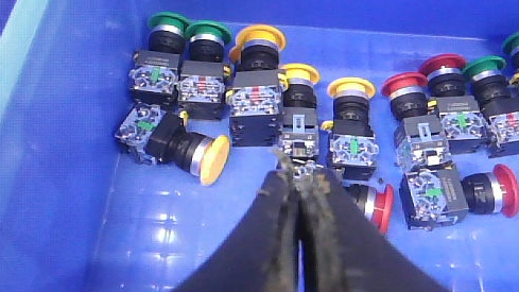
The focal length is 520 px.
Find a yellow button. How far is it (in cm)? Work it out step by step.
Position in the image: (214, 158)
Edge pixels: (202, 184), (225, 136)
Apparent span = √((225 − 202)² + (184 − 136)²) = 53 px
Real span ≈ 3.7 cm
Depth = focal length × real span ÷ apparent span = 520 × 3.7 ÷ 53 = 36.3 cm
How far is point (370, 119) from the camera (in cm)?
42.6
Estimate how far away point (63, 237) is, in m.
0.30
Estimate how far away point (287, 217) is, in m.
0.10
